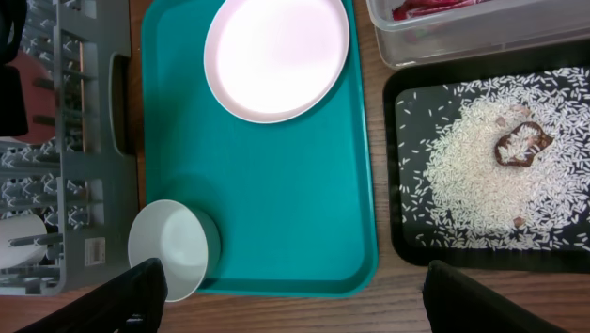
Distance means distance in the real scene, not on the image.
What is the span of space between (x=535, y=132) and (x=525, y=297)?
153mm

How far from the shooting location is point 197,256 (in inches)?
15.66

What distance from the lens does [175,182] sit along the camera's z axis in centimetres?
42.0

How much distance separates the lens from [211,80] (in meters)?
0.382

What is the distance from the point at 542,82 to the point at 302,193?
0.853ft

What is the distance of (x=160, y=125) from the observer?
43.5cm

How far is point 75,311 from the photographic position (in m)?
0.062

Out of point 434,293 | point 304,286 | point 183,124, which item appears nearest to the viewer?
point 434,293

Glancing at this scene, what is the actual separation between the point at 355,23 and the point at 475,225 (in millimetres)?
247

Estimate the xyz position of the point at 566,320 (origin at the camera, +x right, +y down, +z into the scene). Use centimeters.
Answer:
(24.2, 13.7, 27.2)

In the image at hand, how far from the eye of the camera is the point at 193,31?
0.426 m

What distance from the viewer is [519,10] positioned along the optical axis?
22.8 cm

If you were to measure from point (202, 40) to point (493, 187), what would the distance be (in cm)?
39.5

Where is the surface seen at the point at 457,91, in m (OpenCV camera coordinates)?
(0.165, -0.076, 0.309)

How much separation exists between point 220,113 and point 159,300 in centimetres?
33.4

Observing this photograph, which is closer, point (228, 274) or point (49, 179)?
point (228, 274)

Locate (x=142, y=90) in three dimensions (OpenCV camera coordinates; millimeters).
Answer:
(-229, -114, 453)

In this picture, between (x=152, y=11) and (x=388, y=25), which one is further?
(x=152, y=11)

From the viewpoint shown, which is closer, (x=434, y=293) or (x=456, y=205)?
(x=434, y=293)

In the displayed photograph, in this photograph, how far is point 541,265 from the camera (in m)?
0.276

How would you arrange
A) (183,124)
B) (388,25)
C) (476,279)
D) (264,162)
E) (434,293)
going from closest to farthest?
(434,293) → (388,25) → (476,279) → (264,162) → (183,124)

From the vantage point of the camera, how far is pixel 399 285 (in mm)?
319

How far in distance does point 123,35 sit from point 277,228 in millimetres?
378
